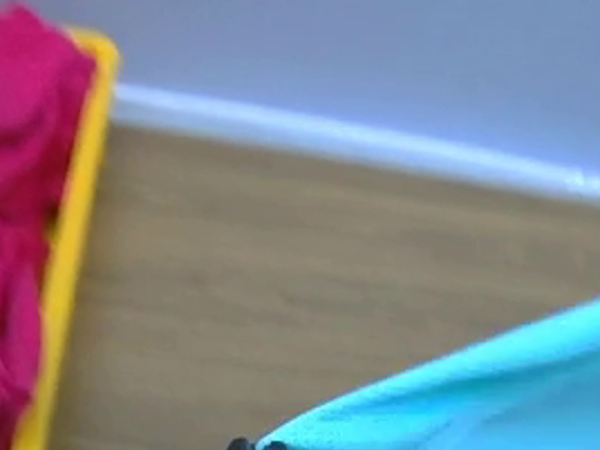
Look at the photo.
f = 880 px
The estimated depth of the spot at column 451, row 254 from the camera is 574 mm.
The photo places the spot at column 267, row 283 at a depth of 525 mm.
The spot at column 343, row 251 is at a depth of 557 mm.
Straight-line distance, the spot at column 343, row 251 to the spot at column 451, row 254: 73 mm.
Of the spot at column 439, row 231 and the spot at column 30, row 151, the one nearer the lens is the spot at column 30, row 151.
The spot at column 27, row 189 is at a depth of 495 mm.
